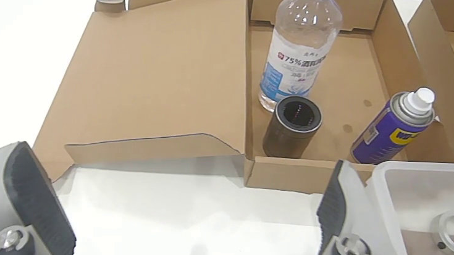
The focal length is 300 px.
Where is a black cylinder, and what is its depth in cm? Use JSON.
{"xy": [296, 120], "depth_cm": 33.7}
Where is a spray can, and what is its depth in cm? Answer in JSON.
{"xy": [406, 113], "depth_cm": 28.0}
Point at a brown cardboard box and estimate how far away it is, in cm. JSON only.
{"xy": [162, 78], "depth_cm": 38.9}
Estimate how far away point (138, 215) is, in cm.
33.6
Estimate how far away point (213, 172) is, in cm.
36.1
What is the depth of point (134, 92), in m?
0.389
